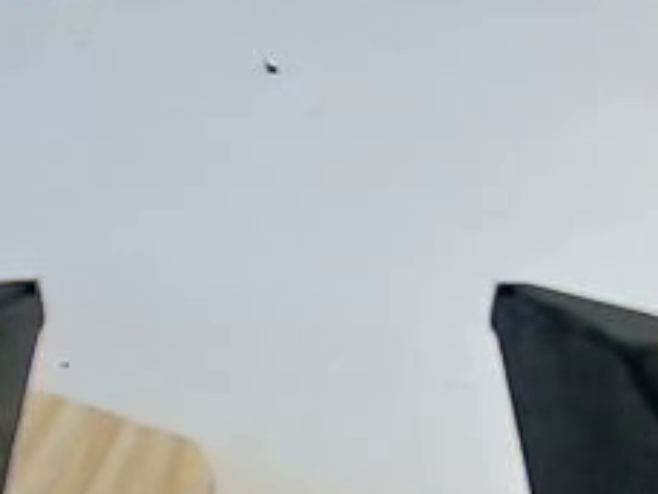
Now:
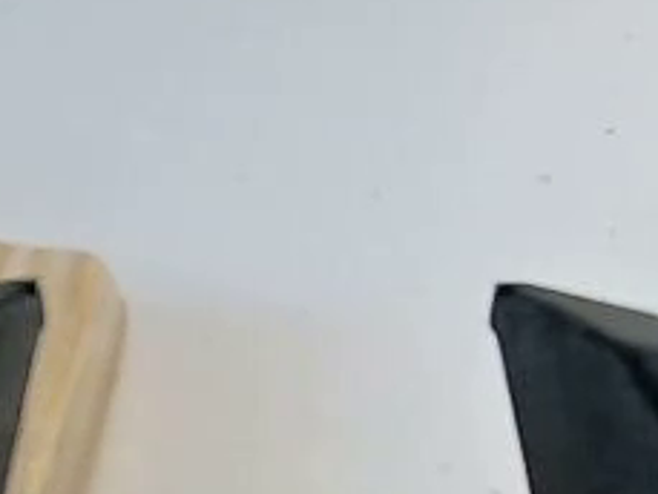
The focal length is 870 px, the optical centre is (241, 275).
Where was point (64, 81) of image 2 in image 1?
[189, 218]
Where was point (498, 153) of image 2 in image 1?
hidden
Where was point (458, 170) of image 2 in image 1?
hidden
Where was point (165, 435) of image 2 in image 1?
out of view
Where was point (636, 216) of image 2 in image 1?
out of view
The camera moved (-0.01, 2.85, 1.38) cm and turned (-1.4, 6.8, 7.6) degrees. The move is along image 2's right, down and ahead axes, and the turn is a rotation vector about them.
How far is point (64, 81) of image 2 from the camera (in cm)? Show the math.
In image 1: (189, 218)
Lens distortion: small
Corrected for the turn = (189, 218) rotated by (1.4, -6.8, -7.6) degrees = (76, 210)
Disparity in y = 210 - 81 = 129 px
Pixels from centre = 210 - 275 = -65 px
Depth = (focal length * move down - pixels from centre * move ahead) / disparity = (870 * 2.85 - (-65) * 1.38) / 129 = (2479.5 - (-89.7)) / 129 = 2569.2 / 129 = 19.9 cm
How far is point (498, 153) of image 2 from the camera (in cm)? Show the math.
In image 1: hidden, so can't triangulate
Depth: about 17.4 cm
